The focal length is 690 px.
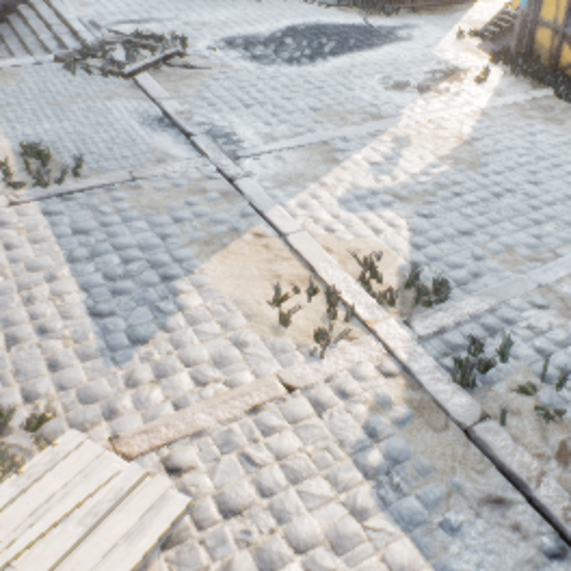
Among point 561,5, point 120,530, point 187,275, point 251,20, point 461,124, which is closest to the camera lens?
point 120,530

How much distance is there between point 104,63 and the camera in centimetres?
1204

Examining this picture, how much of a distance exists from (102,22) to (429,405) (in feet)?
37.5

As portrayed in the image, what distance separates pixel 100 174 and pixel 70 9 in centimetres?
721

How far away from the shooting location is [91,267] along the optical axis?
7655 millimetres

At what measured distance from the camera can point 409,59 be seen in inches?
525

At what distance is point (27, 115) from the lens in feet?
34.6

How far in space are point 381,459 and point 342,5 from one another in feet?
43.7

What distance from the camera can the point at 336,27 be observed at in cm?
1482

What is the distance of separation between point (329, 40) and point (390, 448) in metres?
10.5

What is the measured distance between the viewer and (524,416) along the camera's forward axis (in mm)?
6108

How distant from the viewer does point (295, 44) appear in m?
13.7

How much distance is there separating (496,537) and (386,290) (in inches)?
104

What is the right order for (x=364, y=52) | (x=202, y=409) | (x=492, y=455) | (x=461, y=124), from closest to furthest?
(x=492, y=455)
(x=202, y=409)
(x=461, y=124)
(x=364, y=52)

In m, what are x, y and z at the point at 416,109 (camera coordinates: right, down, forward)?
(2.25, -3.04, 11.32)

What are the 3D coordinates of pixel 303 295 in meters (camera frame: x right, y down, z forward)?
(0.23, 0.04, 7.35)

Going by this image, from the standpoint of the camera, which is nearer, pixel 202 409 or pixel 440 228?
pixel 202 409

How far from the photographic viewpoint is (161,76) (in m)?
11.9

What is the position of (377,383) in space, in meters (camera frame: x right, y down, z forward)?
(0.86, 0.82, 6.40)

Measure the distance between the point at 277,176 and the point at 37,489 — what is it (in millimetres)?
5059

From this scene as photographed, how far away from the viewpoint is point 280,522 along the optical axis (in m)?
5.37

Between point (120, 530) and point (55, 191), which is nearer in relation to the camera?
point (120, 530)

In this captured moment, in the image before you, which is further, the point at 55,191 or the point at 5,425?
the point at 55,191
